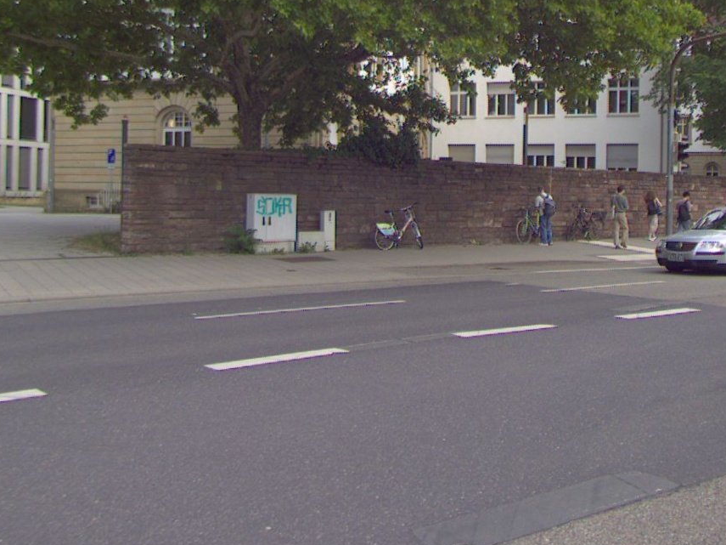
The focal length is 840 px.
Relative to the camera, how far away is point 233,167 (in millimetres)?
19569

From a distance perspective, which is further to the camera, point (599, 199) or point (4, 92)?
point (4, 92)

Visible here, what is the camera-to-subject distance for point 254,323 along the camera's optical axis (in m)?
9.24

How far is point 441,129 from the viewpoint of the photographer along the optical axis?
4921 centimetres

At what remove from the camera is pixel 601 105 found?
150 feet

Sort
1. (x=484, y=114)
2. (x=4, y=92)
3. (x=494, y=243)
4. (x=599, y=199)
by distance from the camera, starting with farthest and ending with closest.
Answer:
(x=4, y=92), (x=484, y=114), (x=599, y=199), (x=494, y=243)

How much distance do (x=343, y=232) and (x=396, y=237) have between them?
142 cm

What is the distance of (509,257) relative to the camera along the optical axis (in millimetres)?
19205

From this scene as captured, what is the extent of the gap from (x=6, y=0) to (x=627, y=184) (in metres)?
20.3

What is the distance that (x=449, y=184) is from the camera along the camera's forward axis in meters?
23.8

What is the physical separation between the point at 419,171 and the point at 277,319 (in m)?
14.1

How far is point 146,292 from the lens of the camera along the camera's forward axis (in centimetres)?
1208

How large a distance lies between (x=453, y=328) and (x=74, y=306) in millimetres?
4984

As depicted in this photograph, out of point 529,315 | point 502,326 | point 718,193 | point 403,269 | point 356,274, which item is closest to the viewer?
point 502,326

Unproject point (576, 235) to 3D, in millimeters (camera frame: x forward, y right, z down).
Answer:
(24868, 6412, -1066)

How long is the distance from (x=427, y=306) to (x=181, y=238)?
973cm

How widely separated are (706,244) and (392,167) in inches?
332

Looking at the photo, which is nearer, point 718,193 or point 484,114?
point 718,193

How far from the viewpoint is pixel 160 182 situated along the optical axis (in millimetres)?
18523

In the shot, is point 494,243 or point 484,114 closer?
point 494,243

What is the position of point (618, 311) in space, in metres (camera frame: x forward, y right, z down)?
(10.03, 3.08, 0.45)

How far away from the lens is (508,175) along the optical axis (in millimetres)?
25171

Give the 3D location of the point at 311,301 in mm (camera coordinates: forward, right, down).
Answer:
(11041, -663, 347)
